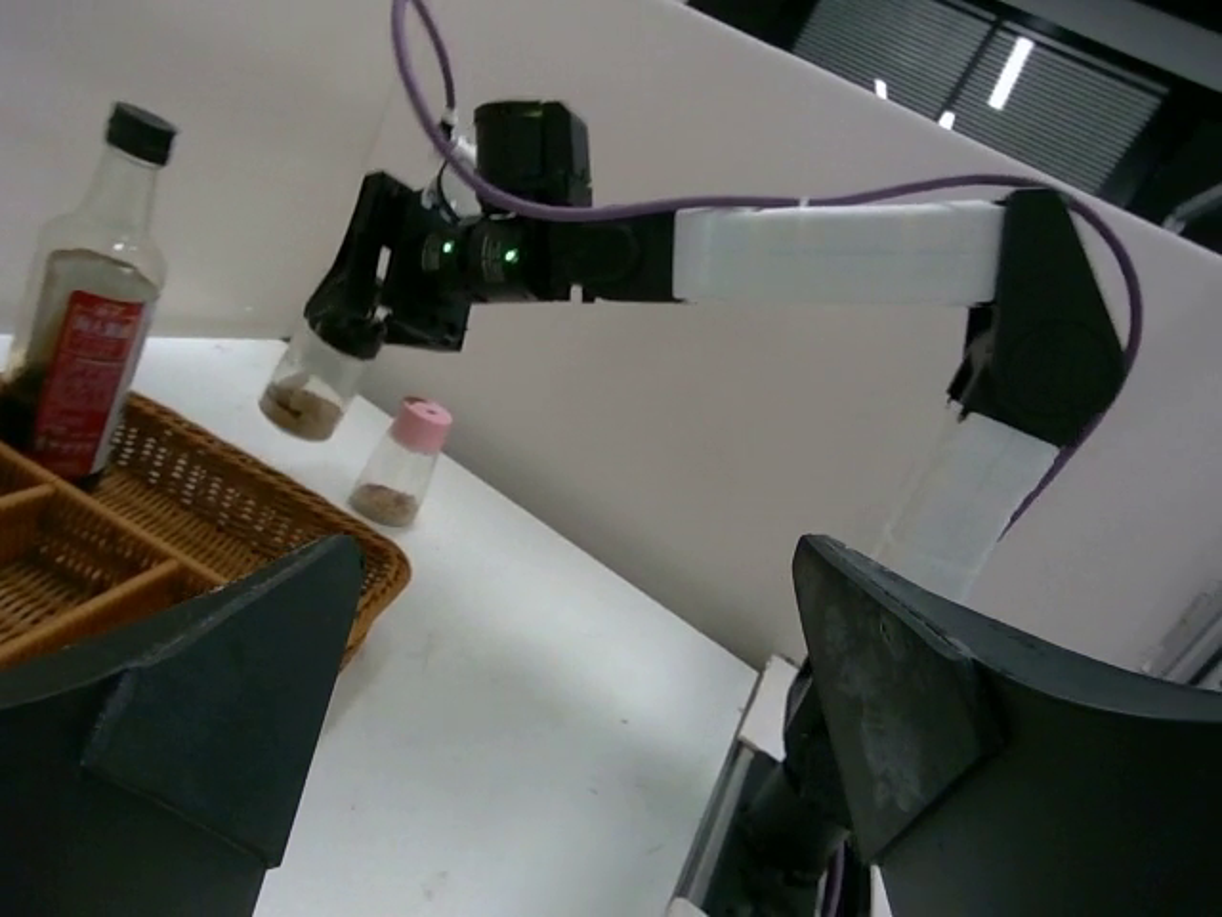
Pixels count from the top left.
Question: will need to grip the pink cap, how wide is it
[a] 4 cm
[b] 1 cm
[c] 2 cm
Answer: a

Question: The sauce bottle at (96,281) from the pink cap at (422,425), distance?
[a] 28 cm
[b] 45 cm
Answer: a

